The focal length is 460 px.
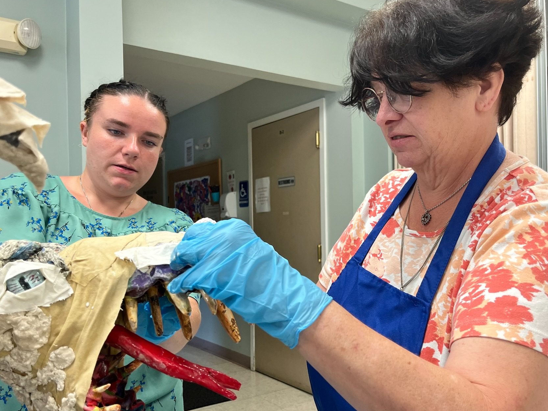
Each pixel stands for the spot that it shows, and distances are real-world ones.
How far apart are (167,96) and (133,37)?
264 cm

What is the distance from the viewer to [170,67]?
4.12 metres

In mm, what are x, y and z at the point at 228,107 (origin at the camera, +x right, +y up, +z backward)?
(-466, 1002, -4776)

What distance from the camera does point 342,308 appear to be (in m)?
0.66

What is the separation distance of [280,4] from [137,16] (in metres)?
0.94

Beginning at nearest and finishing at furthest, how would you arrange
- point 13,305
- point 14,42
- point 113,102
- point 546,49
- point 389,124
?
point 13,305 < point 389,124 < point 113,102 < point 14,42 < point 546,49

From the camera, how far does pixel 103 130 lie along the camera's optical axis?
125 centimetres

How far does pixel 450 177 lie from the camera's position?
3.02ft

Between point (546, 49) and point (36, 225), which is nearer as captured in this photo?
point (36, 225)

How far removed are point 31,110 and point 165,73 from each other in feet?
7.70

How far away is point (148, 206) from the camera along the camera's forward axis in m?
1.35

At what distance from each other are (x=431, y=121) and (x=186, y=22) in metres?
2.12

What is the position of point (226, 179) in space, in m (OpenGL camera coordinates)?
(-0.49, 0.27, -4.77)

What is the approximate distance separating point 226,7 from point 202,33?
23cm

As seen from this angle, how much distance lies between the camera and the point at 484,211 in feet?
2.71

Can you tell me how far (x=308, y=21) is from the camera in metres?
3.07

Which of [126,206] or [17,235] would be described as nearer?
[17,235]

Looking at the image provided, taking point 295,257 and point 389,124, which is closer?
point 389,124

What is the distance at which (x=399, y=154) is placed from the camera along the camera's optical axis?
0.90m

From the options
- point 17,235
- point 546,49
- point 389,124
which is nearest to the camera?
point 389,124

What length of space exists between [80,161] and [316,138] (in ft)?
6.59

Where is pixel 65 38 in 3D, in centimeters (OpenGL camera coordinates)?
(-94, 75, -214)

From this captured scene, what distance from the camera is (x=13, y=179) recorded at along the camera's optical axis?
1135mm
